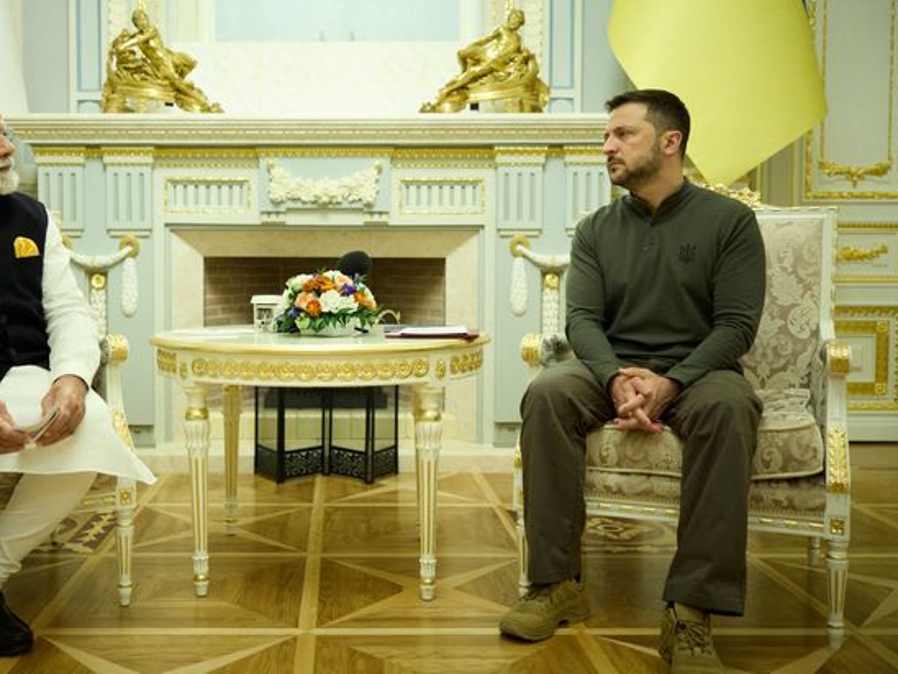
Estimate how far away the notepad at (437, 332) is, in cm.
257.4
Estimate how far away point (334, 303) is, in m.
2.658
